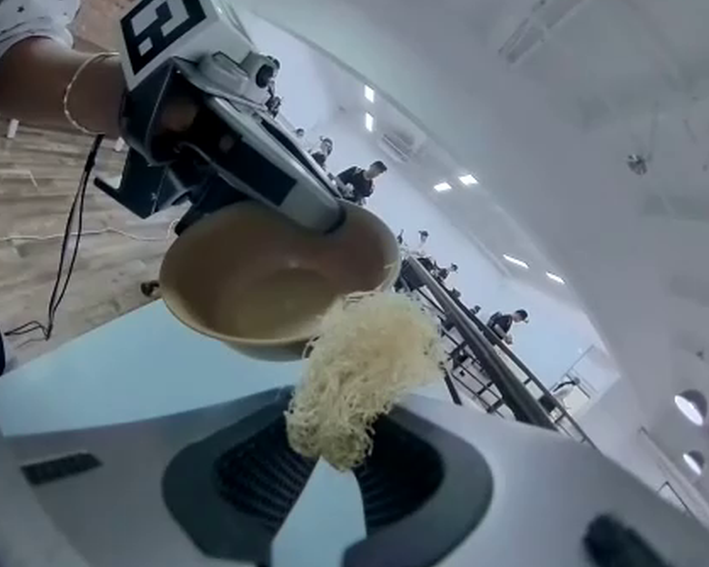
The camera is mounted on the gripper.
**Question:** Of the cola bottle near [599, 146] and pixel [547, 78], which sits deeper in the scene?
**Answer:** I don't see the cola bottle anywhere in the frame.

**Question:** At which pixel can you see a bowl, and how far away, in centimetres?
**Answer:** [268, 275], 16.4 cm

